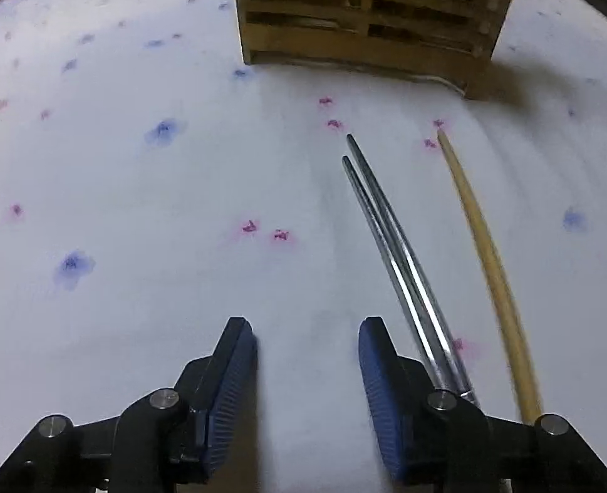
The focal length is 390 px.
Compute the depth of the surface at (210, 279) in camera coordinates.
a) 136 millimeters
b) 67 millimeters
-> a) 136 millimeters
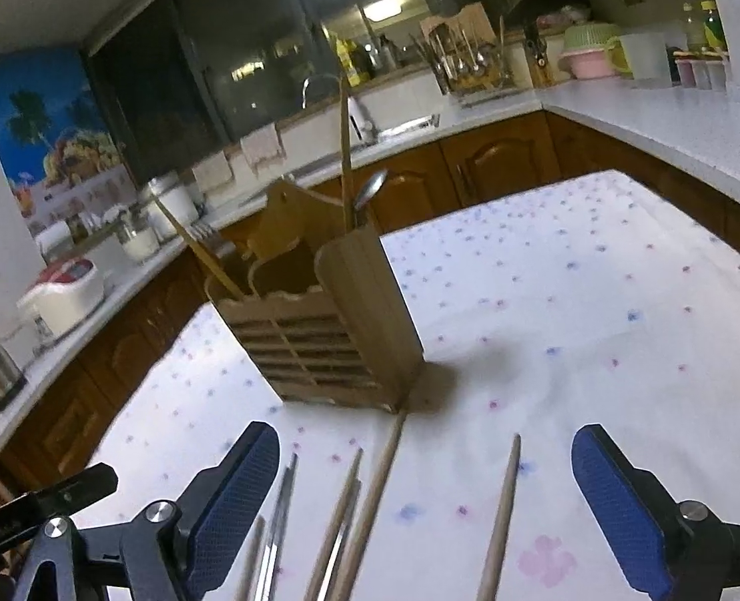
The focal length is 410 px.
Compute the depth of the surface at (380, 82) in camera coordinates.
a) 1602 millimeters
b) 3077 millimeters
-> a) 1602 millimeters
